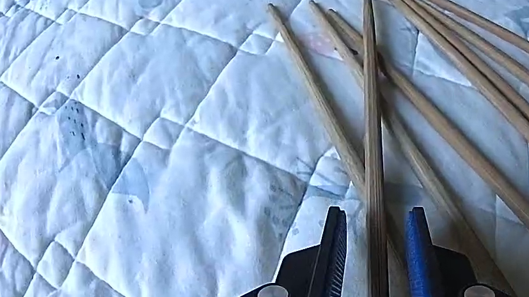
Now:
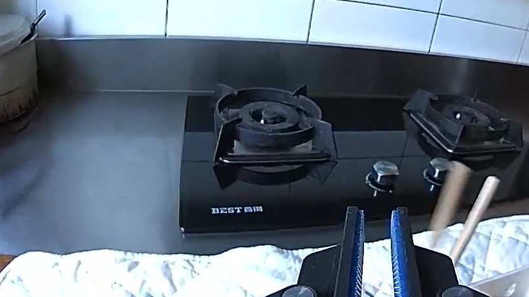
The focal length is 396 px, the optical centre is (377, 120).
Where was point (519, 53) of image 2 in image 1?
out of view
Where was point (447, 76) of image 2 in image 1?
out of view
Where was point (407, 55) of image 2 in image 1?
out of view
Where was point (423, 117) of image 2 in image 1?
out of view
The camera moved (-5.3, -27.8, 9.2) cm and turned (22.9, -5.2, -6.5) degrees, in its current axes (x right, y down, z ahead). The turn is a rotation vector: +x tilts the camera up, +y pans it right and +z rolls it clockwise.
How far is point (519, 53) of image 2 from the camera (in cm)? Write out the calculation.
In image 1: out of view, so can't triangulate
Depth by eye: about 115.4 cm
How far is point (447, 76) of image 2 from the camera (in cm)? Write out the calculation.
In image 1: out of view, so can't triangulate
Depth by eye: about 106.0 cm
